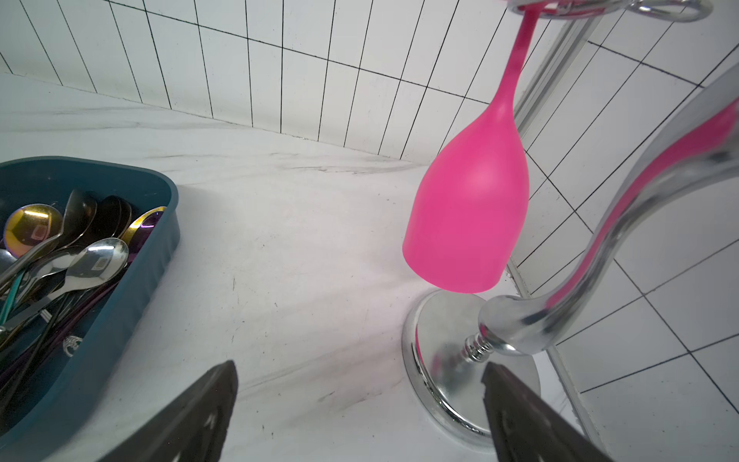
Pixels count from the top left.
Operator: Along the approach axis only, how far from the fingertips to the box at pixel <132, 280>? Reply in plain English.
Robot: 4.0 in more.
Operator: Along the approach axis only, how far from the fingertips to the pink goblet at pixel <467, 216>? Reply in plain English.
Robot: 3.7 in more.
Operator: Before approaching the pink goblet at pixel <467, 216>, how far must I move horizontally and vertically to be lined up? Reply in plain English.
Robot: 2.8 in to the right and 0.8 in up.
Operator: I need to line up with the box at pixel <132, 280>. How far sideways? Reply in plain English.
Robot: Best guess: 7.1 in to the left.
